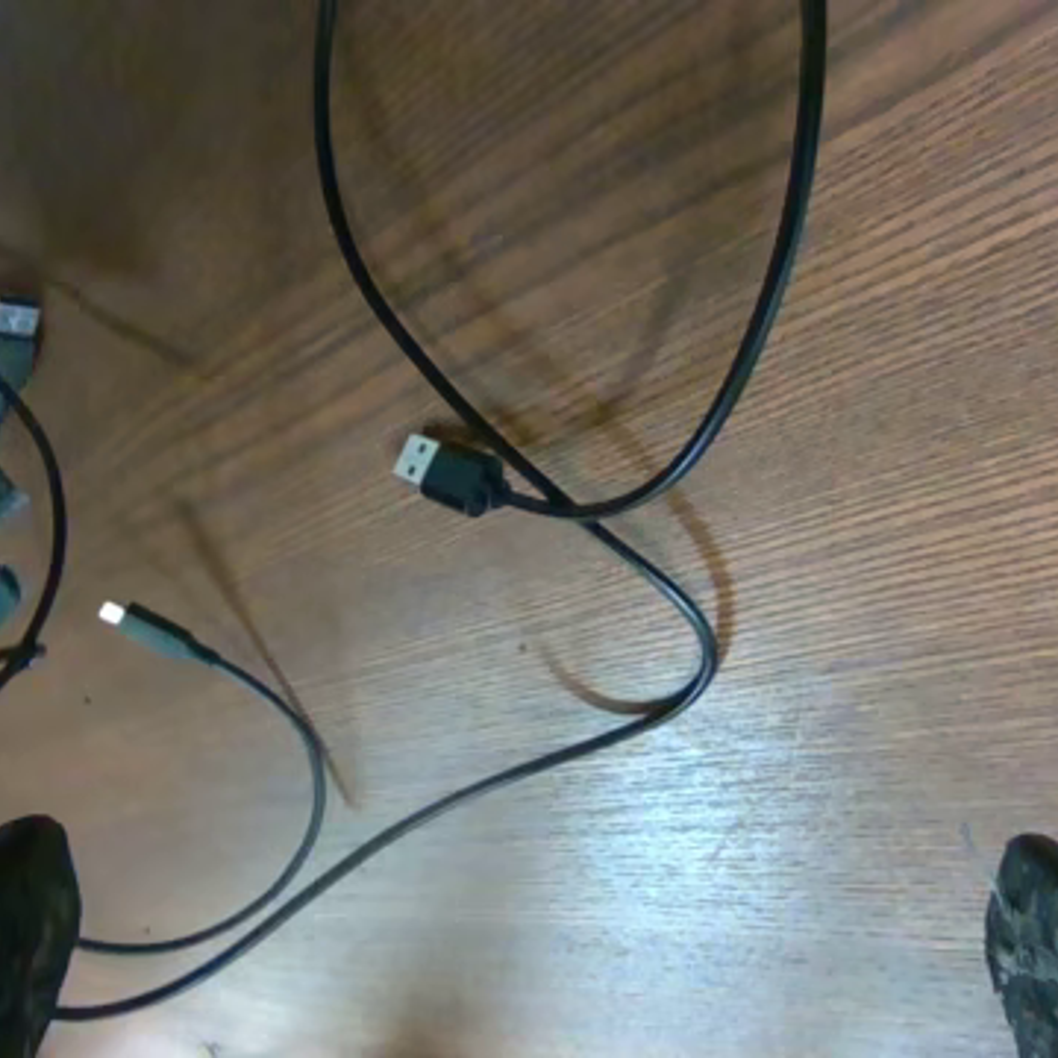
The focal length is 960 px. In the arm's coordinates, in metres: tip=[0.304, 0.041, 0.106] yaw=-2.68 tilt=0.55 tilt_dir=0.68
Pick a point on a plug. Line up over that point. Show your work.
Plug: at (454, 471)
Where the gripper would land: (862, 439)
Error right in the image ≈ -0.092 m
Error up in the image ≈ -0.029 m
Image right, in the arm's axes = (cos(yaw), sin(yaw)) = (cos(-2.68), sin(-2.68)) = (-0.895, -0.445)
Image up, in the arm's axes = (-sin(yaw), cos(yaw)) = (0.445, -0.895)
Move = error right × image right + error up × image up = -0.092 × (-0.895, -0.445) + (-0.029) × (0.445, -0.895) = (0.069, 0.067) m
Goal = tip + move = (0.304, 0.041) + (0.069, 0.067) = (0.373, 0.108) m
Length of the move = √(0.069² + 0.067²) = 0.096 m
Lined up to begin with (within 0.02 m)? 0.096 ≥ 0.02, so no
